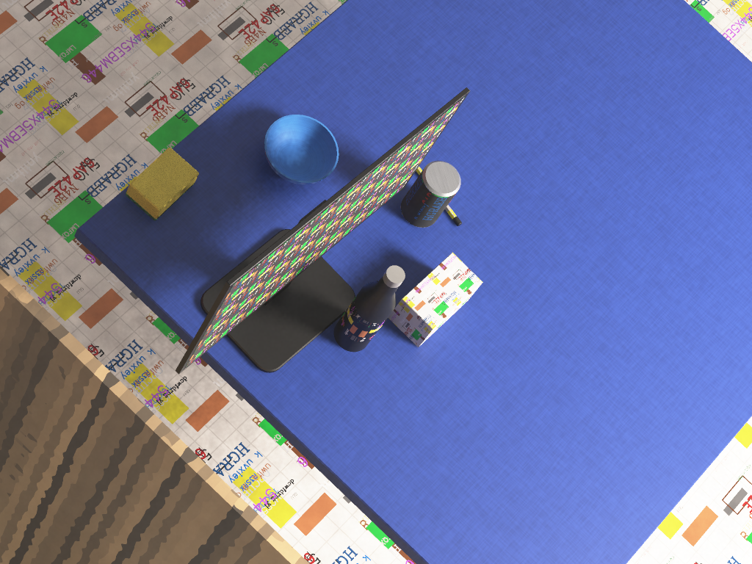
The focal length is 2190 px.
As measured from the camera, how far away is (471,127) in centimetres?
375.7

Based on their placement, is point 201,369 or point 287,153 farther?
point 201,369

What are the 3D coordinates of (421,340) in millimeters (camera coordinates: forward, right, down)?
(3521, 74, 94)

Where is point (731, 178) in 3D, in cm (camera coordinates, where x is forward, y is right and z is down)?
(387.9, 63.0, -18.4)

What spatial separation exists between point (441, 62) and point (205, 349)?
0.788 meters

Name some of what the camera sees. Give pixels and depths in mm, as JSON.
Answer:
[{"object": "sponge", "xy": [161, 183], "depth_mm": 3483}, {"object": "box", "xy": [435, 299], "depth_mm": 3503}]

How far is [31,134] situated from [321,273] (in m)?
1.228

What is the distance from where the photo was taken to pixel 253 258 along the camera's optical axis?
351.0 cm

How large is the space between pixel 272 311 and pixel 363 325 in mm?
159

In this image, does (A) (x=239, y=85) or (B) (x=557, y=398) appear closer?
(B) (x=557, y=398)

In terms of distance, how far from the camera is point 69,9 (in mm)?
4704

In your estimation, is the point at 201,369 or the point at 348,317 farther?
the point at 201,369

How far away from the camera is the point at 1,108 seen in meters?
4.553

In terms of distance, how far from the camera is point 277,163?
3604 mm

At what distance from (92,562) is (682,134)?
1275 millimetres

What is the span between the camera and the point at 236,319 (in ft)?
10.795

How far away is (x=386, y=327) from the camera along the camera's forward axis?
3541mm

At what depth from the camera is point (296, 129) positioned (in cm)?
362.7
